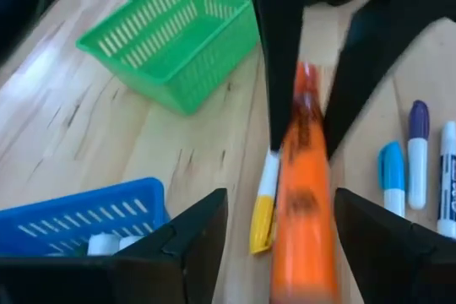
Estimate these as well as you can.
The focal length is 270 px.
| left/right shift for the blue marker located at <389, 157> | 3 inches right |
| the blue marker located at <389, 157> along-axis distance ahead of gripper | 3 inches |
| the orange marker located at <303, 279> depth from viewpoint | 3 inches |
